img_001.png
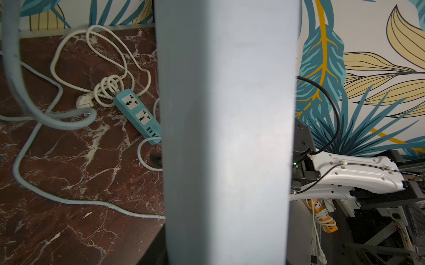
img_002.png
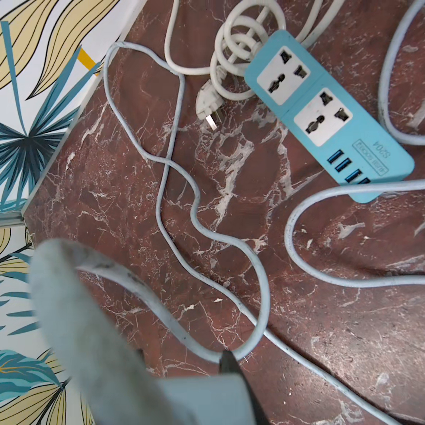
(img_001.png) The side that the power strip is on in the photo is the left.
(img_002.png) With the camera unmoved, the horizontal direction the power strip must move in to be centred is left.
